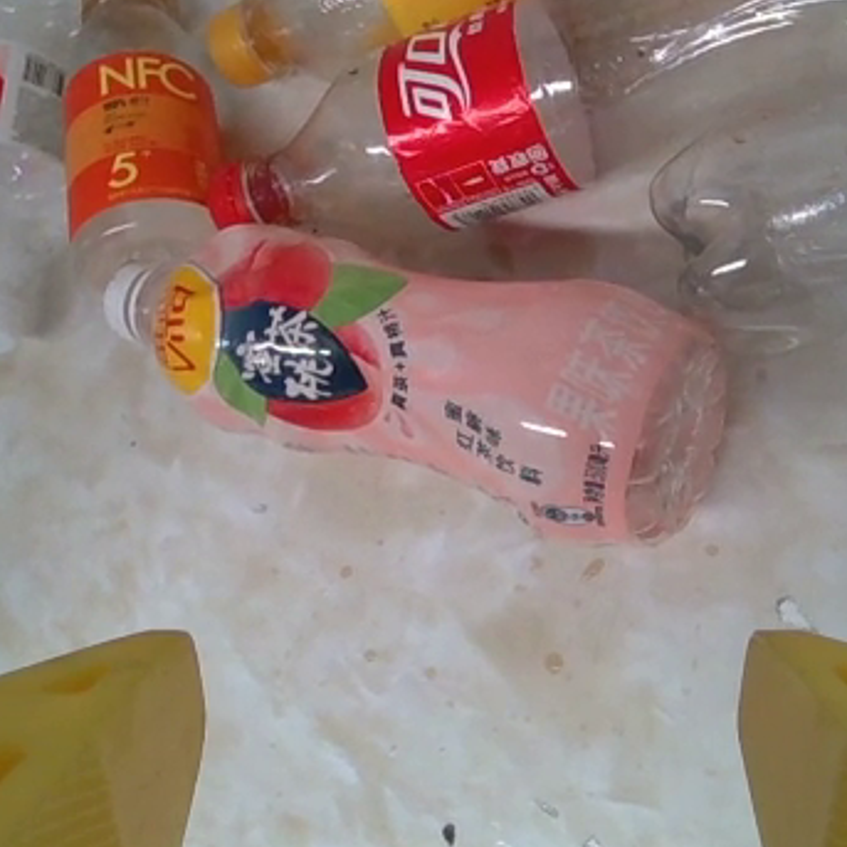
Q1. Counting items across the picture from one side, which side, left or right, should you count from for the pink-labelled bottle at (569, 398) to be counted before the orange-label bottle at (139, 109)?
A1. right

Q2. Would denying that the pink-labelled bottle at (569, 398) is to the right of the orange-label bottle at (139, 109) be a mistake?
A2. yes

